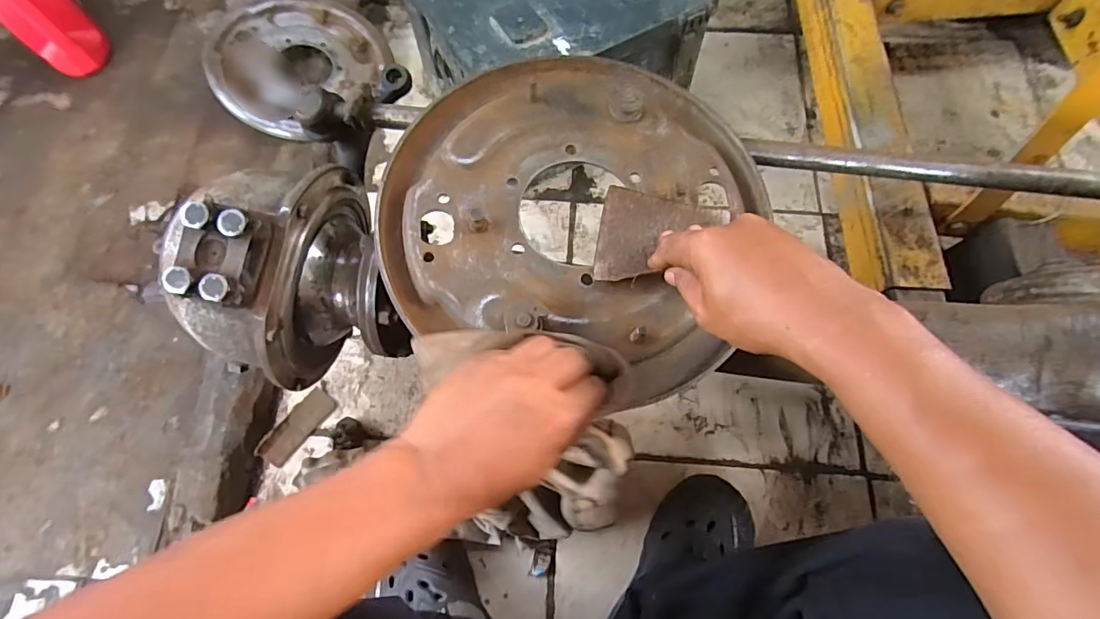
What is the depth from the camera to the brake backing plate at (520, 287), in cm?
39.8
